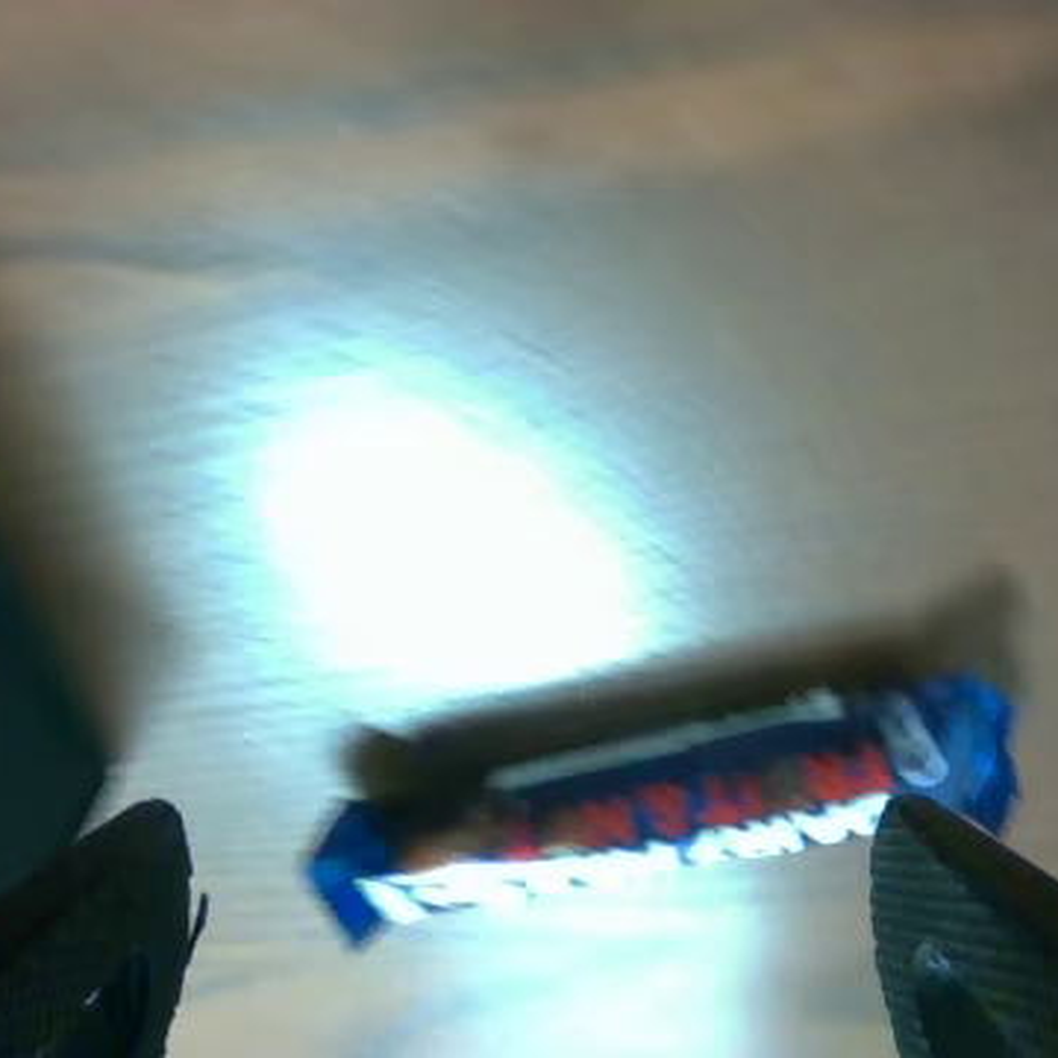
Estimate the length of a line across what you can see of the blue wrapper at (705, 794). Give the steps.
Real size ≈ 13.9 cm
Edge pixels: (312, 865), (1006, 741)
Size in pixels = sqrt((1006 - 312)^2 + (865 - 741)^2) = 705 px
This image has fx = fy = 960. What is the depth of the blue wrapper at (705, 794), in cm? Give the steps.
Depth = focal length * real size / size in pixels = 960 * 13.9 / 705 = 18.9 cm
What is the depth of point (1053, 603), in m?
0.18
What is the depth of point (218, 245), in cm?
15.2
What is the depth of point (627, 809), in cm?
18.7
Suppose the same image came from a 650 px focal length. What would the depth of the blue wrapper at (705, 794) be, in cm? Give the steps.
Depth = focal length * real size / size in pixels = 650 * 13.9 / 705 = 12.8 cm
